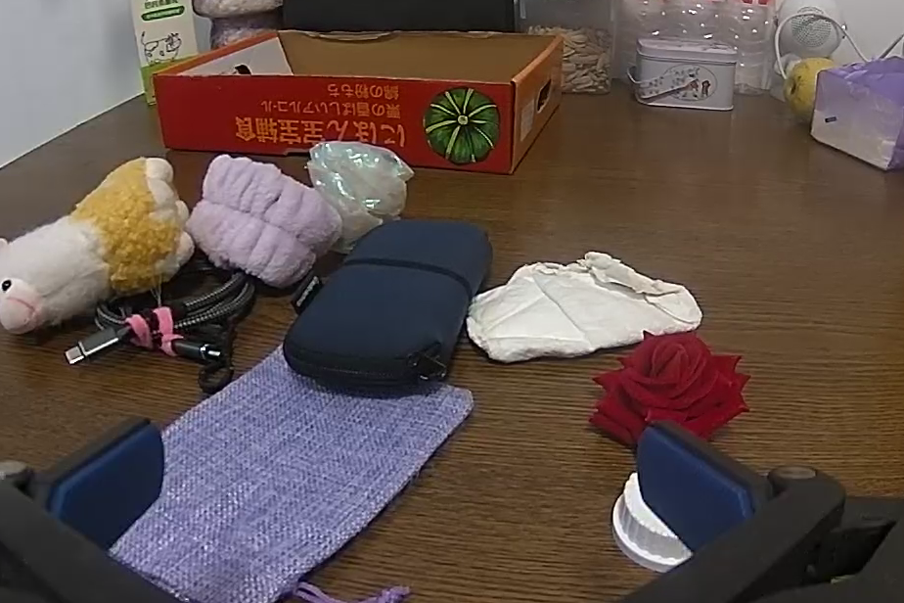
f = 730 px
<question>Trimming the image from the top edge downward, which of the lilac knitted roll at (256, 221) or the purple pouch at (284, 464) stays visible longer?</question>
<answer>the purple pouch</answer>
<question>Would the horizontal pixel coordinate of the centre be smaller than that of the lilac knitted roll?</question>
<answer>no</answer>
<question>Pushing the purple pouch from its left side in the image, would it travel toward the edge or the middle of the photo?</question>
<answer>the middle</answer>
